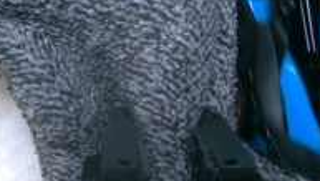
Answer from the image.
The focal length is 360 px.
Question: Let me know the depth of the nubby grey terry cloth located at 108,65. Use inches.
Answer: 3.3 inches or so.

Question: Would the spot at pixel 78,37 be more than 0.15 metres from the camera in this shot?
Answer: No

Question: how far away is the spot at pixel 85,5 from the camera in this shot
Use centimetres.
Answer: Roughly 8.3 centimetres from the viewpoint.

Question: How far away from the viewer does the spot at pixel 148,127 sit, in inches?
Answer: That's 3.1 inches.

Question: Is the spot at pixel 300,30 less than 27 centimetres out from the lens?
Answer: Yes

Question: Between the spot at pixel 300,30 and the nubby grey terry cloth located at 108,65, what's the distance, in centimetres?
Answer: I'd say 6.1 centimetres.

